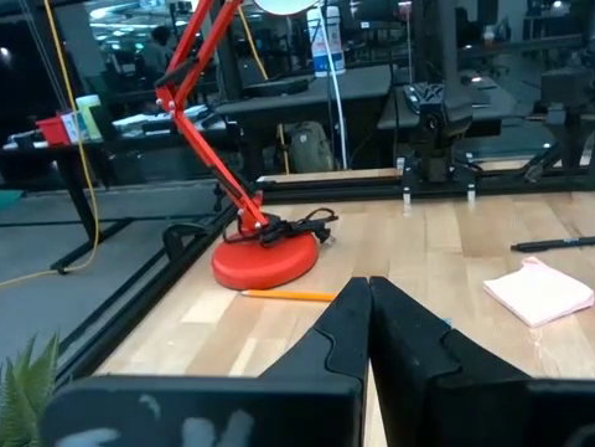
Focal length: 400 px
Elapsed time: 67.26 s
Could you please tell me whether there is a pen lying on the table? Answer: Yes, there is a pen lying on the right side of the table.
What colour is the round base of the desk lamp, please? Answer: The base of the lamp is red.
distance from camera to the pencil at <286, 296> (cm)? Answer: ~48.7 centimetres
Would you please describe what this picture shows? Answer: A black gripper reaches over a wooden table holding a desk lamp, a pencil, a pen and a folded cloth or paper square, with a dim workspace in the background.
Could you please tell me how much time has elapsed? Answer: 67.26 s
